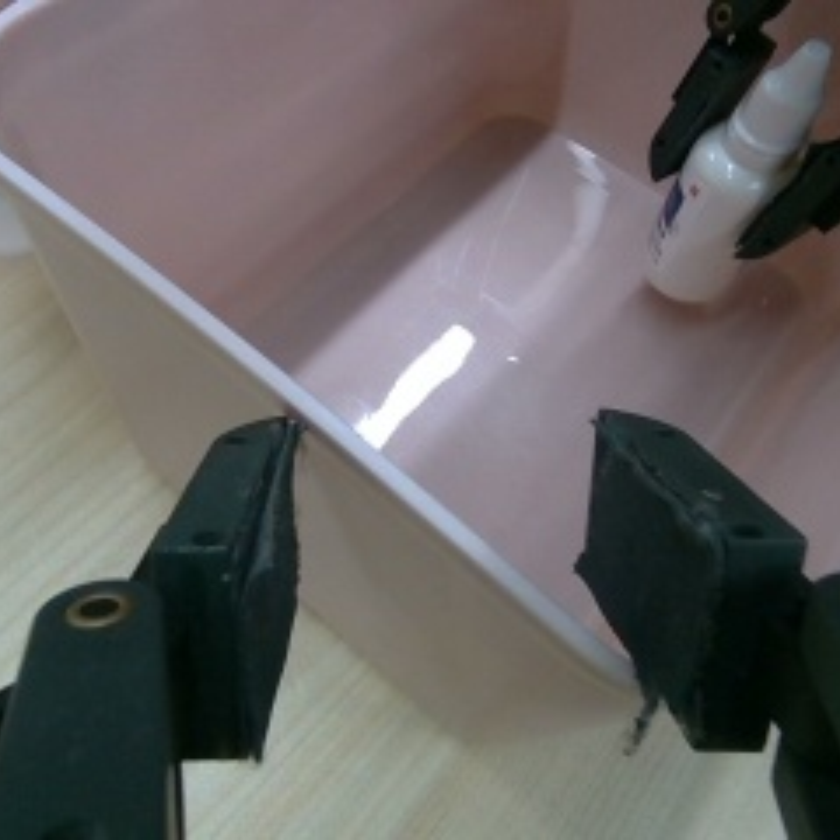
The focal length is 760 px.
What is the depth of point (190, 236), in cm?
21.0
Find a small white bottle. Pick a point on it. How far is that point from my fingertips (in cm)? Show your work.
Where the fingertips would meet: at (450, 470), depth ≈ 11.4 cm
Small white bottle: at (736, 173), depth ≈ 20.4 cm
Forward = object depth - fingertip depth = 20.4 - 11.4 = 9.0 cm
Right of the fingertips ≈ 8.5 cm
Down from the fingertips ≈ -7.4 cm
Total distance = sqrt(forward^2 + right^2 + down^2) = sqrt(9.0^2 + 8.5^2 + (-7.4)^2) = 14.4 cm
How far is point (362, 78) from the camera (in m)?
0.23
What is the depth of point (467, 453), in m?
0.23
